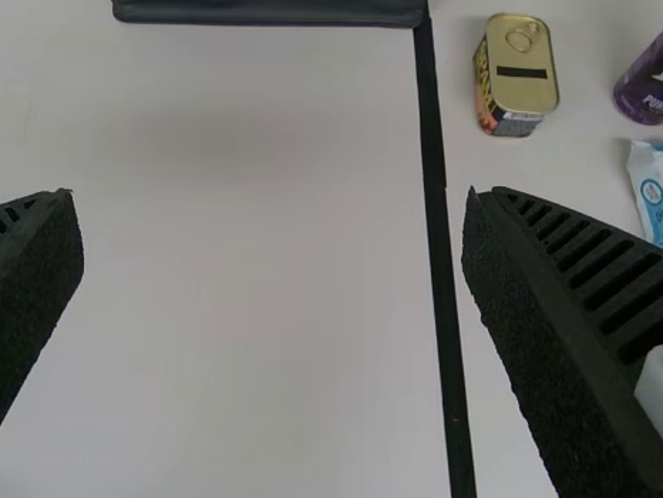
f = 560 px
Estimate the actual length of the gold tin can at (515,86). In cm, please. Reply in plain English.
Around 10.8 centimetres long.
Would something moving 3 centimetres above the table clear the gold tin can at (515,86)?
No.
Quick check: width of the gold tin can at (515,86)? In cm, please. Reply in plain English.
Approximately 6.4 centimetres.
